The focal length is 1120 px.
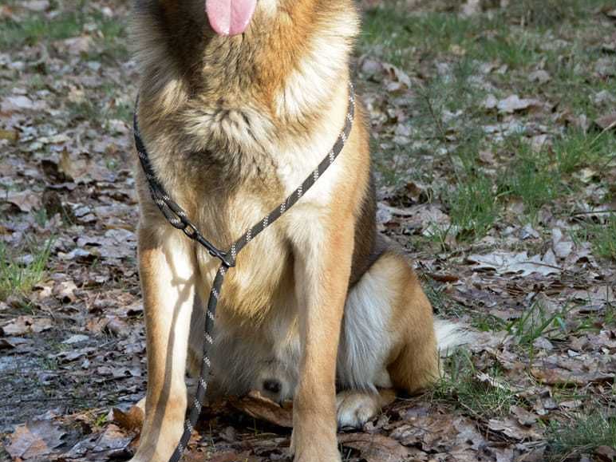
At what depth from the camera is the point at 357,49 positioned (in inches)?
355

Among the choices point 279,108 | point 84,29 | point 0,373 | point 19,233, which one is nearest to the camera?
point 279,108

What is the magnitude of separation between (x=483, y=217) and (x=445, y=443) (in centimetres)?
214

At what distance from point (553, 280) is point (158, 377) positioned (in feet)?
7.12

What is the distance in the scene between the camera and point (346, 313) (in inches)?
159

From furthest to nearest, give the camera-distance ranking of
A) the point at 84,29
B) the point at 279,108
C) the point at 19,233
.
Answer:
the point at 84,29, the point at 19,233, the point at 279,108

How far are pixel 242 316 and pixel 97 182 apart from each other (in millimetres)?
3144

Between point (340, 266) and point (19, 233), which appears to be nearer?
point (340, 266)

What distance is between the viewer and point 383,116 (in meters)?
7.70

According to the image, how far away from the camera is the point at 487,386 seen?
4.18 m

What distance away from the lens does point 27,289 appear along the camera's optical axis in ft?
17.3

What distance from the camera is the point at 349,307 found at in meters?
4.05

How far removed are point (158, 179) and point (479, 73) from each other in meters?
5.20

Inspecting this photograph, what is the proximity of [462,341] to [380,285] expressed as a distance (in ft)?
1.77

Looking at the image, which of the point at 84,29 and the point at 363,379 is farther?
the point at 84,29

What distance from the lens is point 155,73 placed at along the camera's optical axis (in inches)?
150

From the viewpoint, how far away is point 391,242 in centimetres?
428

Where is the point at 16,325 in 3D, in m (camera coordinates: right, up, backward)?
(-1.30, -0.42, -5.03)

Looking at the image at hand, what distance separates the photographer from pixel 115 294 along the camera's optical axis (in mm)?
5371

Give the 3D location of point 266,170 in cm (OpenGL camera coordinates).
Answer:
(-13, 20, -362)

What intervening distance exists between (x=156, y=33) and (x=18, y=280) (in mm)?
1906

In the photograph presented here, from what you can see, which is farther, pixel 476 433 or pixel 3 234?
pixel 3 234

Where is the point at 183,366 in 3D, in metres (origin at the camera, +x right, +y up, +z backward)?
(-0.42, -0.46, -3.86)
